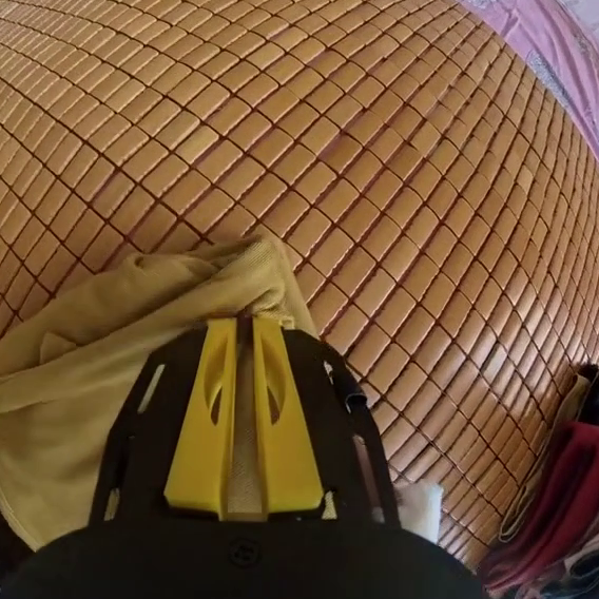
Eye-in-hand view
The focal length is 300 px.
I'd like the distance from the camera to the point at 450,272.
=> 29.4 cm
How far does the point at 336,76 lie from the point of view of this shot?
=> 28.1 cm
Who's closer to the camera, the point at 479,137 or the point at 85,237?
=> the point at 85,237
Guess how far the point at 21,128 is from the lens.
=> 20.1 cm
